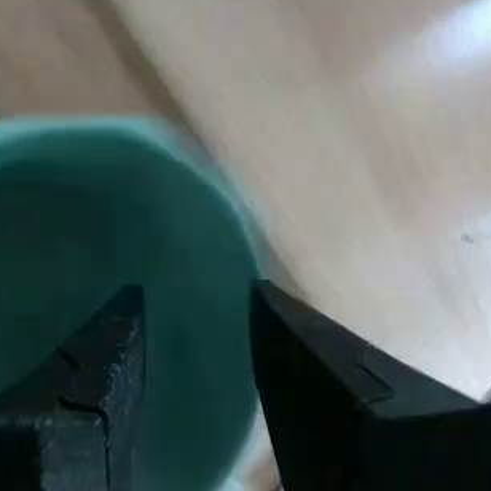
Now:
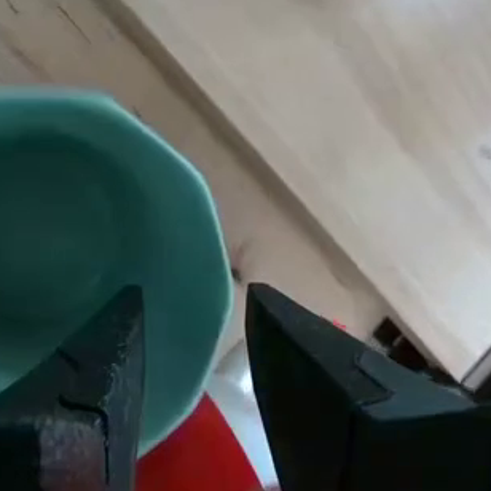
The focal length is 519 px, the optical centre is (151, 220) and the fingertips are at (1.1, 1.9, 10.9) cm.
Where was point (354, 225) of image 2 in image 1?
[338, 302]
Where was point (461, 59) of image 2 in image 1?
[458, 143]
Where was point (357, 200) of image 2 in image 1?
[346, 277]
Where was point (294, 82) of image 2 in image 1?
[298, 145]
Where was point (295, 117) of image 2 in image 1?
[295, 183]
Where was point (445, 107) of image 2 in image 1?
[438, 189]
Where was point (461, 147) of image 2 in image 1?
[446, 233]
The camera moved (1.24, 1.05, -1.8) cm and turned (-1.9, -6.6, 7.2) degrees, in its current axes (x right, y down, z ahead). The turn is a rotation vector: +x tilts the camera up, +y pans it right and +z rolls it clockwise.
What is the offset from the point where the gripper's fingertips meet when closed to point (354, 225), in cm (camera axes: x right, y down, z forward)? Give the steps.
Same point in image 1: (338, 302)
Lens distortion: small
Corrected for the turn = (338, 302) rotated by (1.9, 6.6, -7.2) degrees = (416, 259)
Parallax in x = 416 - 354 = 62 px
Pixels from centre = 416 - 151 = 265 px
Depth = (focal length * move right - pixels from centre * move ahead) / parallax = (519 * 1.24 - 265 * (-1.8)) / 62 = (643.56 - (-477)) / 62 = 1120.56 / 62 = 18.1 cm
Right of the camera = (x - centre x) * depth / focal length = (354 - 151) * 18.1 / 519 = 7.1 cm
Down from the camera = (y - centre y) * depth / focal length = (225 - 220) * 18.1 / 519 = 0.2 cm
Offset = (right, down, depth) - fingertips = (7.1, 0.2, 18.1) - (1.1, 1.9, 10.9) = (6.0, -1.7, 7.2) cm
Is that point where the fingertips would close? no
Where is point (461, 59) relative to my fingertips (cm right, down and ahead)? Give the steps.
Same point in image 1: (458, 143)
Lens distortion: small
Corrected for the turn = (458, 143) rotated by (1.9, 6.6, -7.2) degrees = (533, 73)
Parallax in x = 533 - 461 = 72 px
Pixels from centre = 533 - 151 = 382 px
Depth = (focal length * move right - pixels from centre * move ahead) / parallax = (519 * 1.24 - 382 * (-1.8)) / 72 = (643.56 - (-687.6)) / 72 = 1331.16 / 72 = 18.5 cm
Right of the camera: about 11.2 cm
Down from the camera: about -5.8 cm
Offset = (right, down, depth) - fingertips = (11.2, -5.8, 18.5) - (1.1, 1.9, 10.9) = (10.1, -7.7, 7.6) cm
Is that point where the fingertips would close? no
